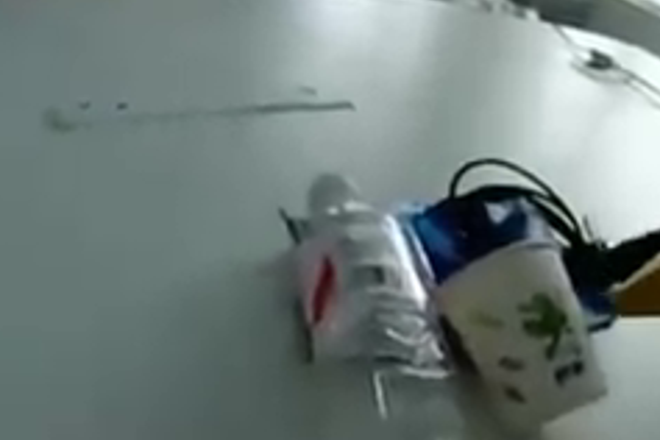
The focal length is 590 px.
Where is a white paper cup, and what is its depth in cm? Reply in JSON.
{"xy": [511, 304], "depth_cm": 26.9}
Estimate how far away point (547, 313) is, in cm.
26.7
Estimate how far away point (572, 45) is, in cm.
129.6
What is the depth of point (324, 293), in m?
0.27
